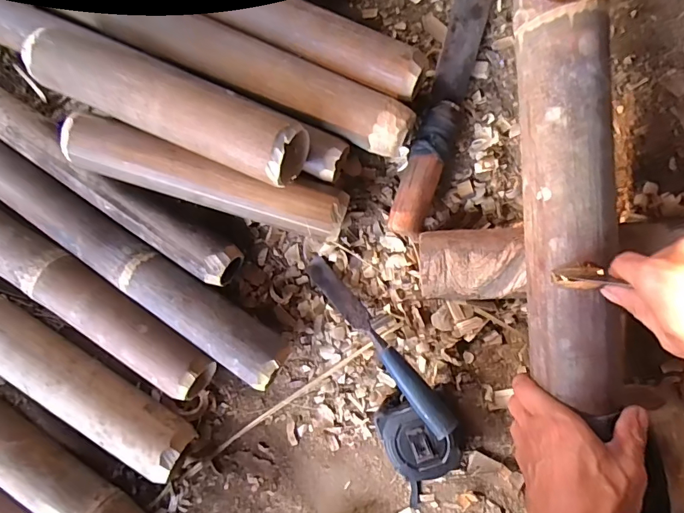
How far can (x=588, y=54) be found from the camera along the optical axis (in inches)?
12.94

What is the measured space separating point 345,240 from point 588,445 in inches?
11.47

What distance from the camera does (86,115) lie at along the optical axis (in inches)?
16.82

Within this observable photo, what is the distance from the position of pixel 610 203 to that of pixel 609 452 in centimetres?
19.0

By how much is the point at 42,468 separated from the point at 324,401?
0.304 m

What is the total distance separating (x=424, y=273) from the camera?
1.404 ft

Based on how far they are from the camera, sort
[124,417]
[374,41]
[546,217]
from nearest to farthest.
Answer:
[546,217], [374,41], [124,417]

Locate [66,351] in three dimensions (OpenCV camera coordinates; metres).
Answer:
(-0.323, 0.111, 0.505)

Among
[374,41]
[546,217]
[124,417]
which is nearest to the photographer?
[546,217]

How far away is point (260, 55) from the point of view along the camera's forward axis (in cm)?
43.3

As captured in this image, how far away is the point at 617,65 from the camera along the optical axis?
0.431 metres

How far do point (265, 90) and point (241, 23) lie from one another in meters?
0.073

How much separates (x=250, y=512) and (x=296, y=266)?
309 mm

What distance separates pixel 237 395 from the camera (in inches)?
20.23

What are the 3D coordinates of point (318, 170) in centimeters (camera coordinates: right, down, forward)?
(-2.4, -8.7, 43.5)

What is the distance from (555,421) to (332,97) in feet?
1.123

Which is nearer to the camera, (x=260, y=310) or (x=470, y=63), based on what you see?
(x=470, y=63)

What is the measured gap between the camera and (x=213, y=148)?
0.392 metres

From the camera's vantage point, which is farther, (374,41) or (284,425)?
(284,425)

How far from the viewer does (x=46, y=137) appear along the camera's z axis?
472mm

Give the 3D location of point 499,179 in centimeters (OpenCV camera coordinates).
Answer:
(16.6, -8.1, 45.4)

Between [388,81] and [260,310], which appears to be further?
[260,310]

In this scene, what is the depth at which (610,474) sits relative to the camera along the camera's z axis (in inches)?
12.04
